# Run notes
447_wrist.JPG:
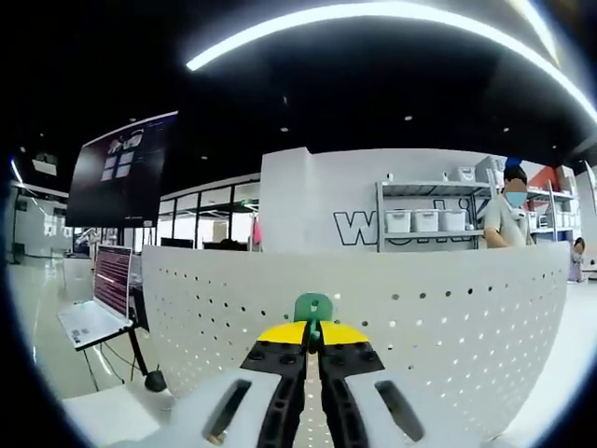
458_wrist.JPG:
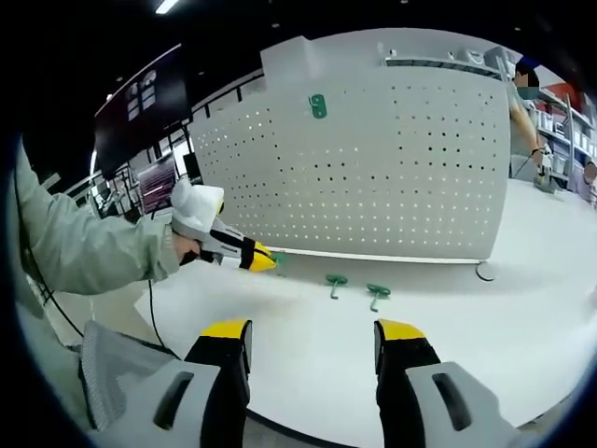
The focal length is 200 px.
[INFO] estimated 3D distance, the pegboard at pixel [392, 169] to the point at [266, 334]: 34 cm
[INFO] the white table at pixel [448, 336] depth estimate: 21 cm
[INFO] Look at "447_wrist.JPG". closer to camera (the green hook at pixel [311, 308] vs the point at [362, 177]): the green hook at pixel [311, 308]
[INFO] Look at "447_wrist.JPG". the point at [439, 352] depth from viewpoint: 13 cm
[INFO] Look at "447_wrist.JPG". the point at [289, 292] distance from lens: 18 cm
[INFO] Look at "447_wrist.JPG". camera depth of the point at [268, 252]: 19 cm
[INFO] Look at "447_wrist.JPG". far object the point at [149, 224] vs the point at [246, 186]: the point at [246, 186]
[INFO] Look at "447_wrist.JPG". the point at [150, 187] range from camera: 38 cm
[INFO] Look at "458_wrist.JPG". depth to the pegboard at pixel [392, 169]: 30 cm
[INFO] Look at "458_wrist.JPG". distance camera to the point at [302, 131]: 32 cm
